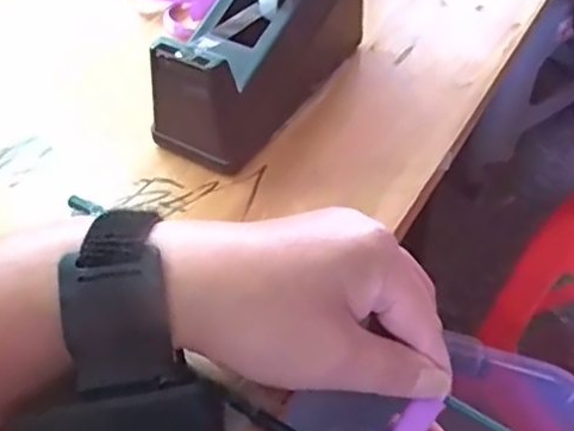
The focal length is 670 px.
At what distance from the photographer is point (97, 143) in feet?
1.79

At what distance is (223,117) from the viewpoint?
0.34 meters

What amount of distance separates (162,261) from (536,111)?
1260 mm

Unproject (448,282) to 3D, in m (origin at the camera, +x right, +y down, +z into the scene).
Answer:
(0.269, 0.112, 1.129)

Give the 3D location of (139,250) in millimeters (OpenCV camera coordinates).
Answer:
(-51, 12, 228)

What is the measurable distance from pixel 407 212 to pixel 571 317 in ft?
2.95

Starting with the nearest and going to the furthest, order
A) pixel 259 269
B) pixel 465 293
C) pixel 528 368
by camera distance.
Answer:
1. pixel 259 269
2. pixel 528 368
3. pixel 465 293

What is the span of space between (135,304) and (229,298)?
0.108 ft

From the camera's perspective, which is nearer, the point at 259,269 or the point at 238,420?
the point at 259,269

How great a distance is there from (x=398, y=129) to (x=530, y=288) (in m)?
0.47

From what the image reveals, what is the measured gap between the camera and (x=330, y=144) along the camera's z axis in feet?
1.26

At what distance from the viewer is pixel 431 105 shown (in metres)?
0.40

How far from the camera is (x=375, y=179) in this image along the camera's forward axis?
366mm

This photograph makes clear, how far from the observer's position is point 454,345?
2.667ft

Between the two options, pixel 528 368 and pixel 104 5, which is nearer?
pixel 104 5

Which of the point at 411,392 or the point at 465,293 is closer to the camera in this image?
the point at 411,392

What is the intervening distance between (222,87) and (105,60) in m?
0.23

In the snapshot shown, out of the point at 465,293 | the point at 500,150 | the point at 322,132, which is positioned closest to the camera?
the point at 322,132

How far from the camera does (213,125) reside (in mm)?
347

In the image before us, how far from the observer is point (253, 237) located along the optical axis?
0.24 meters

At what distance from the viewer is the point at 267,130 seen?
0.38 m

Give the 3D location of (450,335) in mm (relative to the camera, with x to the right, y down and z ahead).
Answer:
(202, 148, 834)

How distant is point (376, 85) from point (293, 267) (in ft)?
0.70
